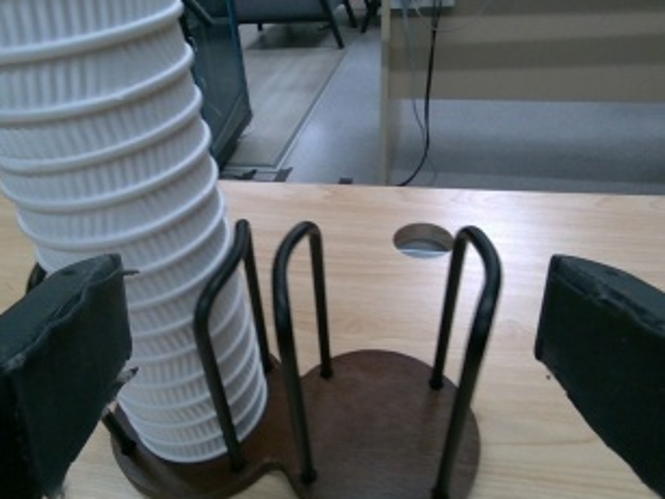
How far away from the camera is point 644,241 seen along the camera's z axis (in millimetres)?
392

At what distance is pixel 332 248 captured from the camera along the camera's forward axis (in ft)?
1.327

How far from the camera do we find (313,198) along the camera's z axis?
0.467 metres

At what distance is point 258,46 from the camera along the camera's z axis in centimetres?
325.3

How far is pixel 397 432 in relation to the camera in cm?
25.7

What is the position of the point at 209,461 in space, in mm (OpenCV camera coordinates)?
(-66, 113, 246)

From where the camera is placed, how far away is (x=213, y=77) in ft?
5.741

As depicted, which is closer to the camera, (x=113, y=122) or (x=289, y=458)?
(x=113, y=122)

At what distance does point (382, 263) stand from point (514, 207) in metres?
0.143

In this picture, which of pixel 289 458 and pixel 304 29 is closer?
pixel 289 458

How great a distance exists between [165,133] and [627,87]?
1.562 m

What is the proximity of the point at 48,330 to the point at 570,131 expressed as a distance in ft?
7.261

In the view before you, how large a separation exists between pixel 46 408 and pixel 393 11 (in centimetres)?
147.9

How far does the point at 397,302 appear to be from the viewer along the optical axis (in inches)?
13.79

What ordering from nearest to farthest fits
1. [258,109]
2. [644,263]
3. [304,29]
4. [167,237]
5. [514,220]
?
[167,237], [644,263], [514,220], [258,109], [304,29]

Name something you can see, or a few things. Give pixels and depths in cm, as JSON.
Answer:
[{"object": "holder", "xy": [377, 413], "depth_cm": 26.6}]

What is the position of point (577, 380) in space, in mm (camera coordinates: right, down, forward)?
(43, 23, 86)

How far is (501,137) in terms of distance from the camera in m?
1.969
